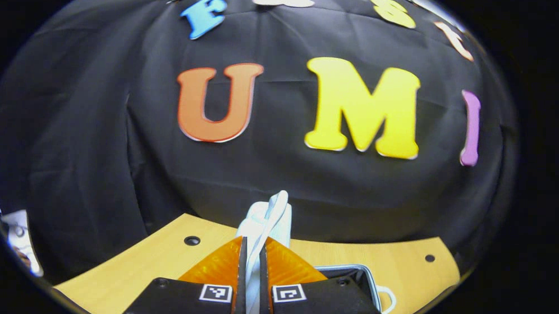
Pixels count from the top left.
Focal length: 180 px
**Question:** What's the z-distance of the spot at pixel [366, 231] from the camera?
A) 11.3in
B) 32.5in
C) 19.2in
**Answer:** C

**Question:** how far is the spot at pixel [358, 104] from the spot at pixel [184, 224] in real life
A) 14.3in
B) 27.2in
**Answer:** B

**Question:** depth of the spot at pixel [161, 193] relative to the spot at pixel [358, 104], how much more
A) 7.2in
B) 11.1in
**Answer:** A

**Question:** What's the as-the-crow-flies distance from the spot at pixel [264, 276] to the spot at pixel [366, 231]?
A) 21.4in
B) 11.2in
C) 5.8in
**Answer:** A

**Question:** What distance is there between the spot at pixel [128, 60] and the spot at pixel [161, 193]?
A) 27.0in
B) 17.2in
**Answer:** A

